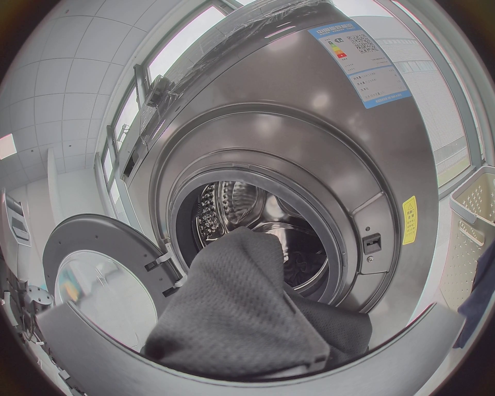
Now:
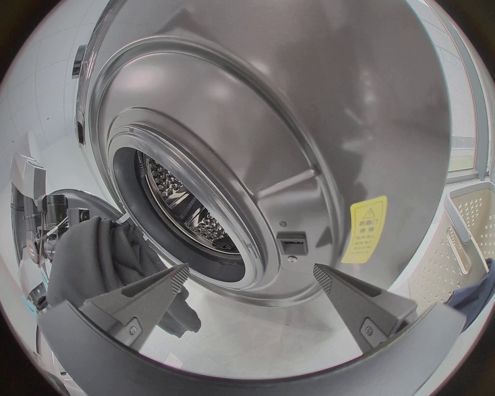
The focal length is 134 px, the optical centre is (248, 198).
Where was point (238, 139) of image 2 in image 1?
[347, 179]
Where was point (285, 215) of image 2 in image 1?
[368, 222]
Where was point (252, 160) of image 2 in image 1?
[353, 190]
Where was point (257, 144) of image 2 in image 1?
[357, 181]
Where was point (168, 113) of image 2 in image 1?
[295, 160]
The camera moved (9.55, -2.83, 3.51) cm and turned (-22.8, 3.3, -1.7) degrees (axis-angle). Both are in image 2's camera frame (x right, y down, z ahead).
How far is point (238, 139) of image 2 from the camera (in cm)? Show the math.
In image 1: (347, 179)
Lens distortion: too large to triangulate
Depth ~ 6.5 cm
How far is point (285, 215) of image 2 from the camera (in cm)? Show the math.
In image 1: (368, 222)
Lens distortion: too large to triangulate
Depth ~ 8.3 cm
